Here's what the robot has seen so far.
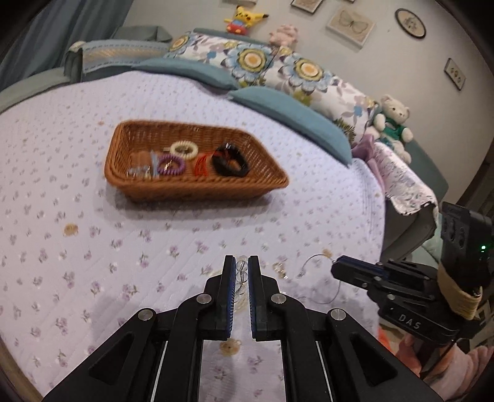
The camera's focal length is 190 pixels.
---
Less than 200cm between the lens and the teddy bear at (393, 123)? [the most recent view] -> yes
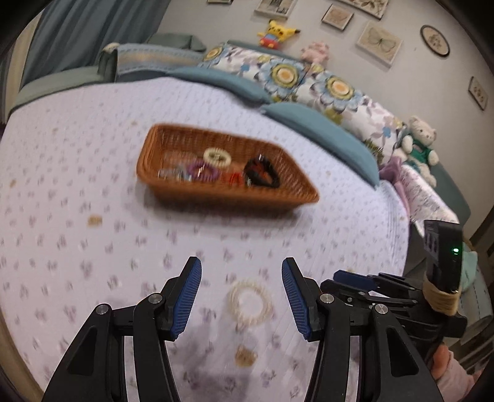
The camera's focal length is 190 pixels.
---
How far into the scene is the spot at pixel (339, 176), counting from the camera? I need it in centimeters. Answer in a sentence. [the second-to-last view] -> The spot at pixel (339, 176) sits 64.7cm from the camera.
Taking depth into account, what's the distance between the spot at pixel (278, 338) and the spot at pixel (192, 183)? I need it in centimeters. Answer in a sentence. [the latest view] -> The actual distance between the spot at pixel (278, 338) and the spot at pixel (192, 183) is close to 20.1cm.
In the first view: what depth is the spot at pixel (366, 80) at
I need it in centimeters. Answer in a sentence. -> The camera sees the spot at pixel (366, 80) at a depth of 86.3cm.
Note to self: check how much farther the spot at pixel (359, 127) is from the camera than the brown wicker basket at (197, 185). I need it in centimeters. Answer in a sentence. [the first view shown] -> Along the optical axis, the spot at pixel (359, 127) is offset behind the brown wicker basket at (197, 185) by 60.4cm.
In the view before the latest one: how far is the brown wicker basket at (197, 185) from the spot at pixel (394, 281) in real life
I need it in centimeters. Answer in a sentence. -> Going straight from the spot at pixel (394, 281) to the brown wicker basket at (197, 185) covers 25.5cm.
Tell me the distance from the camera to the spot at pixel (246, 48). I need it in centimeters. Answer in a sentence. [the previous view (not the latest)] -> From the lens, the spot at pixel (246, 48) is about 81.5cm away.
